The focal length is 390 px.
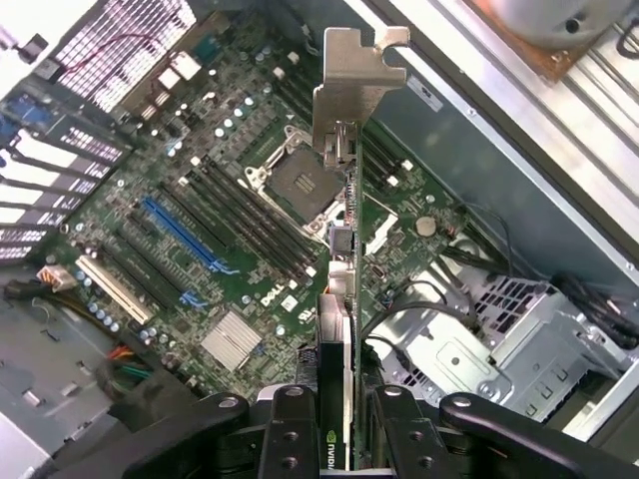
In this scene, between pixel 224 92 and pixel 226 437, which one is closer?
pixel 226 437

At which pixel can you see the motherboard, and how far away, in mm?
(240, 199), 379 mm

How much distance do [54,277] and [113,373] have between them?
11.0 centimetres

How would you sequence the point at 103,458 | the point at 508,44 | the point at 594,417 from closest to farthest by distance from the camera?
1. the point at 103,458
2. the point at 594,417
3. the point at 508,44

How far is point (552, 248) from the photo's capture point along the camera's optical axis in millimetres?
310

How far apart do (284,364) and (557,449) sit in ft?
1.060

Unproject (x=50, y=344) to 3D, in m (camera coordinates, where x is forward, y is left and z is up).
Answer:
(0.312, 0.215, -0.081)

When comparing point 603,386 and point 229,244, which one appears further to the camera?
point 229,244

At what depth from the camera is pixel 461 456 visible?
9.5cm

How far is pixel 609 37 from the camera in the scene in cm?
41.6

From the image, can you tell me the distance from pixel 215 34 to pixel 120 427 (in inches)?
13.50

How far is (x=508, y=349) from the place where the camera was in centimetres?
31.0

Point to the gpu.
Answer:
[344,260]

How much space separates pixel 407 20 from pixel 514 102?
23.5 cm

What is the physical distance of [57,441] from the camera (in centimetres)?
24.6

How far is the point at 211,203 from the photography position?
0.378m

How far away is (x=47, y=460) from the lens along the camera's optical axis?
0.234 meters

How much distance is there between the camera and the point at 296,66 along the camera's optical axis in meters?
0.374

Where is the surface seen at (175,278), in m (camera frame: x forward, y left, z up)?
(0.379, 0.138, -0.034)
